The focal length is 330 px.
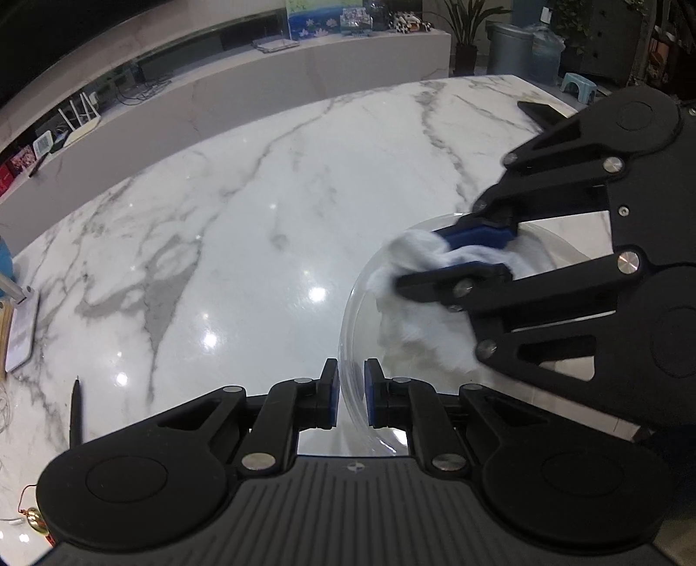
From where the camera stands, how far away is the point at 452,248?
0.461ft

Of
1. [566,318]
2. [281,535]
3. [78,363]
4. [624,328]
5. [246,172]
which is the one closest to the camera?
[281,535]

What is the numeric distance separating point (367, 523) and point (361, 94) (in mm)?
546

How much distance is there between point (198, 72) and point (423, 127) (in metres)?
1.201

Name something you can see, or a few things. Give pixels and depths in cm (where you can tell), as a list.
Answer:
- pen [76,409]
- bunched white cloth [413,322]
- clear bowl [366,279]
- table [244,227]: 29.0 cm

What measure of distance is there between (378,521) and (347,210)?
274 millimetres

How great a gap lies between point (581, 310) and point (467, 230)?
6.1 centimetres

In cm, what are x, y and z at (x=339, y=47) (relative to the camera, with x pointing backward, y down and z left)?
(-108.5, -101.6, 6.0)

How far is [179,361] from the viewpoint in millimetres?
214

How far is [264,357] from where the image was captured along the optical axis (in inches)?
8.43

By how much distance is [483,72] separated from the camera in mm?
1459

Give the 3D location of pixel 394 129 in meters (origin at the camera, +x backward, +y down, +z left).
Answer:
(-0.379, -0.206, -0.052)

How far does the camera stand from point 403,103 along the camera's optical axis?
0.430 m

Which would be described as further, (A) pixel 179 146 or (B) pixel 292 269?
(A) pixel 179 146

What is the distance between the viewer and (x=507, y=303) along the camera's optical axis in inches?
3.77

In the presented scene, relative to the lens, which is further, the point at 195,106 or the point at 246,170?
the point at 195,106

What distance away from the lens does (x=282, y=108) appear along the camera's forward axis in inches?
47.57

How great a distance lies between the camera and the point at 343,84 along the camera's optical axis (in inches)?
48.32
